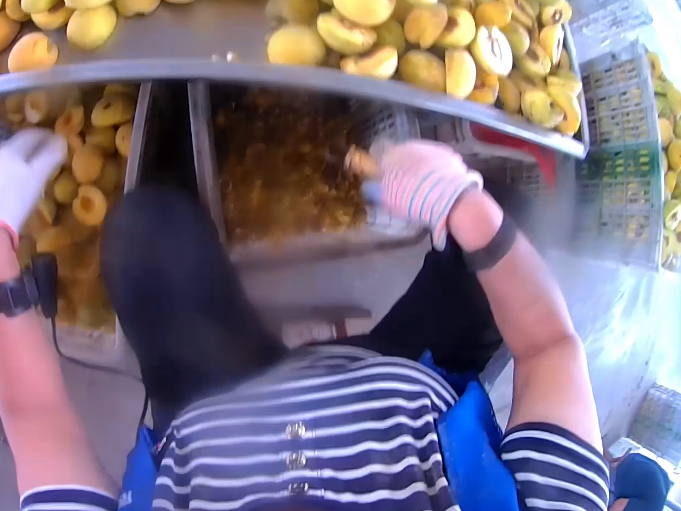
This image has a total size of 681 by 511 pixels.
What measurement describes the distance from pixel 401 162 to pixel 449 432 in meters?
0.249

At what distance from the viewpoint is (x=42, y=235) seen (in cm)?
38.4

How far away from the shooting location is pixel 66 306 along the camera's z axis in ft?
1.561

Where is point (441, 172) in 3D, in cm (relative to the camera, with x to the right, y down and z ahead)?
(10.3, -8.0, 32.3)

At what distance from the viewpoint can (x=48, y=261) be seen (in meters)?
0.259

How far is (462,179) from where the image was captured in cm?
32.5

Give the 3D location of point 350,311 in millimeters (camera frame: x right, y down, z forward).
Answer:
(27, 140, 850)

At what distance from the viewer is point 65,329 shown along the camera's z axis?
0.467 m

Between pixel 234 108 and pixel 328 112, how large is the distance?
220 mm

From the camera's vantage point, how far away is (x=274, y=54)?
32.8cm

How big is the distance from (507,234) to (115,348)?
59.3 cm

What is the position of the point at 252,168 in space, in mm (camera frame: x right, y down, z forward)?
(-188, -190, 706)

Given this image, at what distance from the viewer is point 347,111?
0.756 metres

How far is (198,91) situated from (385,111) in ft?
1.128

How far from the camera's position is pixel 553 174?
75.7cm

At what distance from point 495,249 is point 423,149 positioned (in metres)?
0.124

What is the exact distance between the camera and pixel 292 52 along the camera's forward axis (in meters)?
0.319
